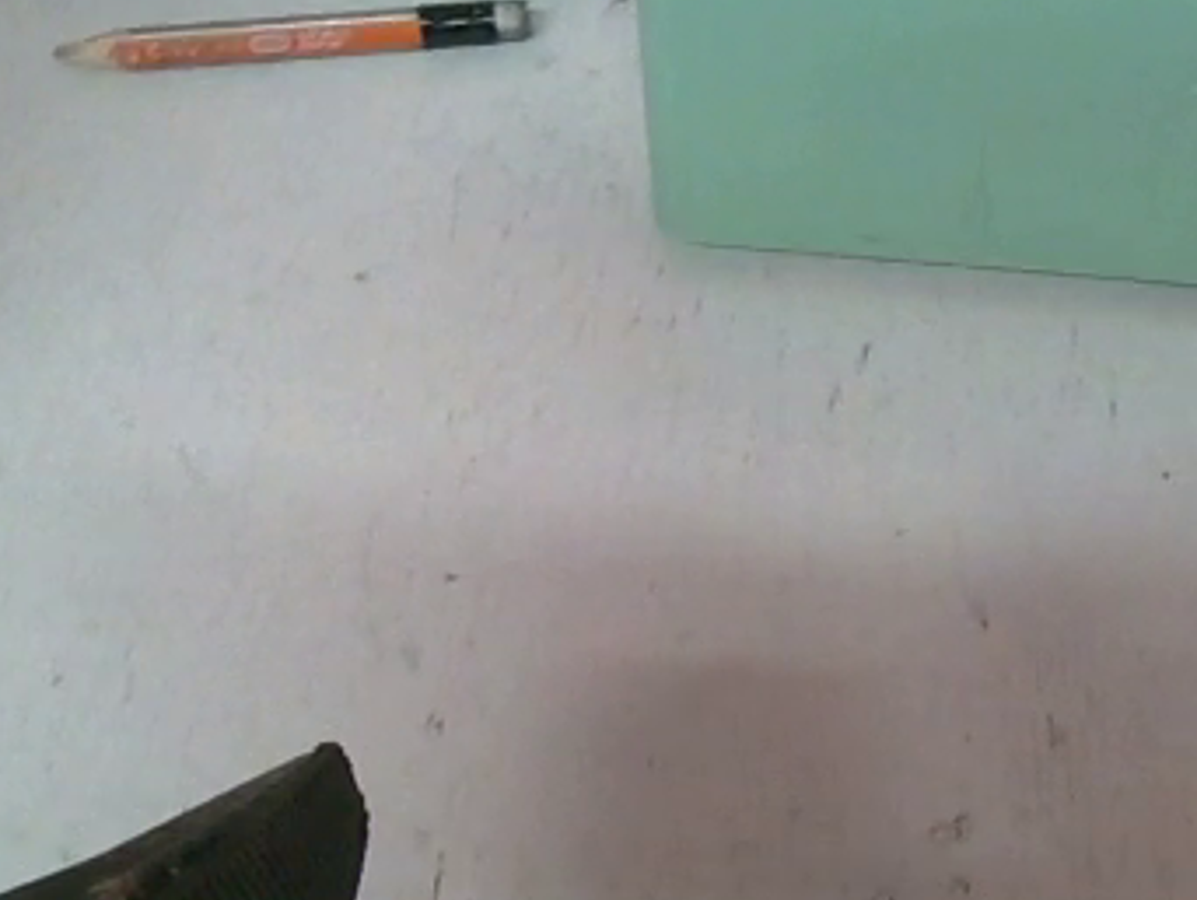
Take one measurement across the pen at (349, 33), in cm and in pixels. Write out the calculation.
True span ≈ 8.6 cm
Endpoints: (57, 56), (528, 19)
Span in pixels = √((528 - 57)² + (56 - 19)²) = 472 px
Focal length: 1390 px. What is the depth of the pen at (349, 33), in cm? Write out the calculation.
Depth = focal length × true span / span in pixels = 1390 × 8.6 / 472 = 25.3 cm
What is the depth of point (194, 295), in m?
0.230
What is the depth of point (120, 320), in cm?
22.7
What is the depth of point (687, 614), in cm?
20.8
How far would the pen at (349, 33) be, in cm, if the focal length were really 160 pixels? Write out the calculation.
Depth = focal length × true span / span in pixels = 160 × 8.6 / 472 = 2.9 cm
